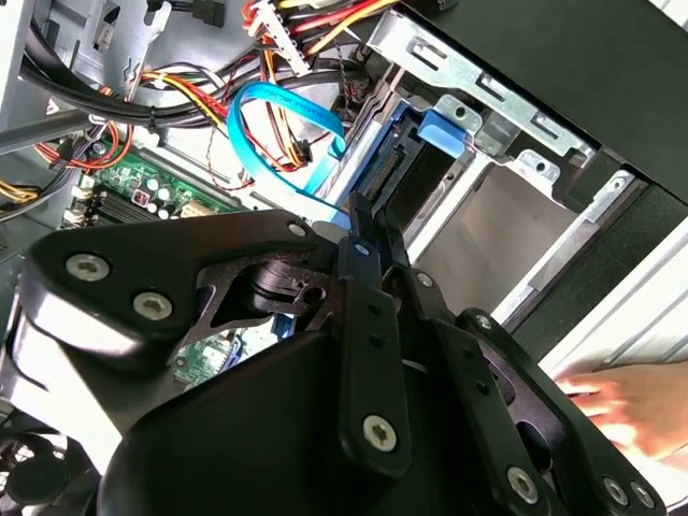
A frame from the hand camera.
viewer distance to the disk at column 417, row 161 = 157 millimetres
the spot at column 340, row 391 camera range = 70 millimetres
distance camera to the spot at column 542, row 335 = 163 millimetres
